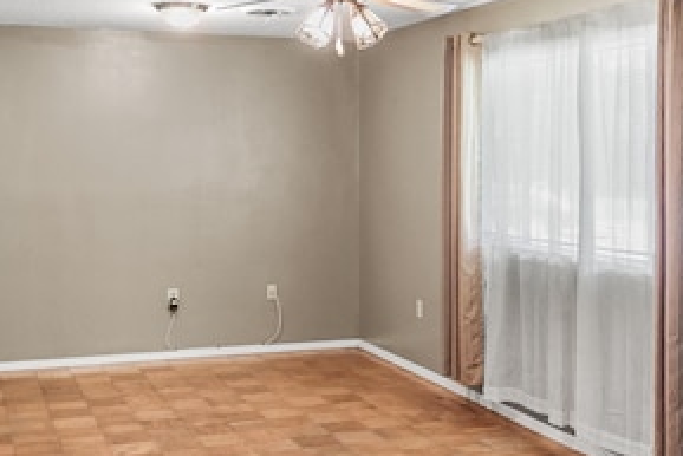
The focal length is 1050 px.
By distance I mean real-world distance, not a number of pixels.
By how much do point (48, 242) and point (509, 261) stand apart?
11.0ft

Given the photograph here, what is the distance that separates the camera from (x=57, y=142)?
7.28 meters

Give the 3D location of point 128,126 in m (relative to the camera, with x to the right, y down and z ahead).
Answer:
(-1.48, -0.72, 7.44)

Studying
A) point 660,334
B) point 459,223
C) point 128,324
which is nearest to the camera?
point 660,334

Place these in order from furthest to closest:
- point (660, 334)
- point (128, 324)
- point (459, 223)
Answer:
point (128, 324)
point (459, 223)
point (660, 334)

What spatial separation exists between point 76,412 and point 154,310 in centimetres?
153

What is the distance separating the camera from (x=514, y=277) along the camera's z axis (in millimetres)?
5597

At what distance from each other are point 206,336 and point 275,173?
1.27 m

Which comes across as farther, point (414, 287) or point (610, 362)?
point (414, 287)

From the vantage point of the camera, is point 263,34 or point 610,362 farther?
point 263,34

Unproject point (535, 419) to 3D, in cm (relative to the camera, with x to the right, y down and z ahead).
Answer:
(102, 101, 553)

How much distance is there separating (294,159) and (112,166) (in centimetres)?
130

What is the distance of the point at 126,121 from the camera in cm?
743

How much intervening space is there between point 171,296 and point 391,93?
2113 mm

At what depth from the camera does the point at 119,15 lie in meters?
6.58

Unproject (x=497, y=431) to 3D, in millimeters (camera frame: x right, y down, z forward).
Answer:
(820, 1061, 5507)

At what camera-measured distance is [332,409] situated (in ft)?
19.9

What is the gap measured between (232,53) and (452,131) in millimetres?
2229

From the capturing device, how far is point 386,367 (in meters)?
7.23

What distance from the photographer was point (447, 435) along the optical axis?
5.44 metres

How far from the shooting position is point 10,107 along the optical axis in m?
7.16

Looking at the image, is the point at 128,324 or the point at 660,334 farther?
the point at 128,324

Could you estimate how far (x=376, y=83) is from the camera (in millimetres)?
7513
